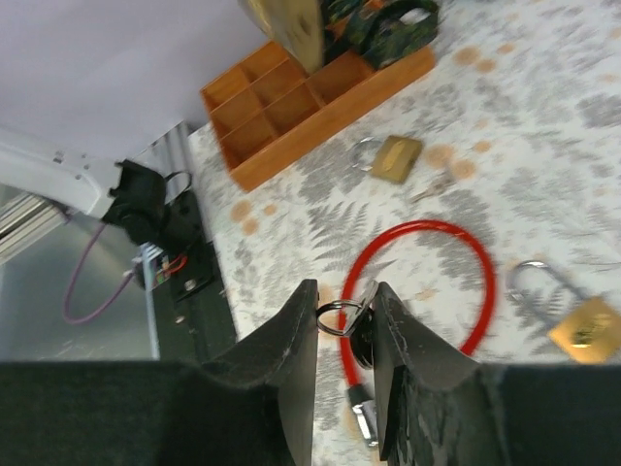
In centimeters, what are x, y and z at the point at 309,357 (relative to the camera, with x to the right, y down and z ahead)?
(0.0, 3.4, 11.6)

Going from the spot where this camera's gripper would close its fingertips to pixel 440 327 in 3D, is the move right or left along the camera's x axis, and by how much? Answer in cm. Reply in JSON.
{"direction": "right", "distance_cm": 12.1}

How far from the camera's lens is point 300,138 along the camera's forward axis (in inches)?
24.22

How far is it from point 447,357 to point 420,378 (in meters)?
0.017

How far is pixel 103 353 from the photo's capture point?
0.634 meters

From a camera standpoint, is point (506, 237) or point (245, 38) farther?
point (245, 38)

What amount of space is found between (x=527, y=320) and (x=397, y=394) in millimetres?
364

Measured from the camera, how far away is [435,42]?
0.637 meters

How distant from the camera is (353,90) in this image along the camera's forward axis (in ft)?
1.938

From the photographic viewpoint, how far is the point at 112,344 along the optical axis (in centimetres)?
63.6

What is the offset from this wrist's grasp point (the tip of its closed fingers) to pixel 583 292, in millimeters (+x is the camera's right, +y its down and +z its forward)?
(246, 37, 224)

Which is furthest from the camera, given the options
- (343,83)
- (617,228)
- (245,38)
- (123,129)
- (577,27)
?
(123,129)

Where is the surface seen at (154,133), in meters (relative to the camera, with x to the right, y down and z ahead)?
(-0.305, -0.196, 0.861)

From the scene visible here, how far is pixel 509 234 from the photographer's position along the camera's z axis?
43.4cm

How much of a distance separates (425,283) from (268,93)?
1.440 feet

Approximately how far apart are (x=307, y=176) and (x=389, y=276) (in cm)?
21.8

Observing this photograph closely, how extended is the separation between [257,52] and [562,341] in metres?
0.665

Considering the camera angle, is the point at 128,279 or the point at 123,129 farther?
the point at 123,129

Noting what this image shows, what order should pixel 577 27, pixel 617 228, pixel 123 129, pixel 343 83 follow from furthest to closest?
pixel 123 129
pixel 343 83
pixel 577 27
pixel 617 228

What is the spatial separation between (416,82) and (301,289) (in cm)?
56.0

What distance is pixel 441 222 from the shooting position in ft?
1.556

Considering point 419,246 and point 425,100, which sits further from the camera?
point 425,100

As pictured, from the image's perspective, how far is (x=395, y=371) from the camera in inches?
3.31

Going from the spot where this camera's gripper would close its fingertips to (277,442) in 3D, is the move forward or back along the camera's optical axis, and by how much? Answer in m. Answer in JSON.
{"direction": "back", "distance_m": 0.078}

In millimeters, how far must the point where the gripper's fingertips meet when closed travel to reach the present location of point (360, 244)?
374

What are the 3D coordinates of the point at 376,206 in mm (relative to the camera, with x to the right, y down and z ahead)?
(86, -34, 535)

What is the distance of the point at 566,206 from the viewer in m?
0.420
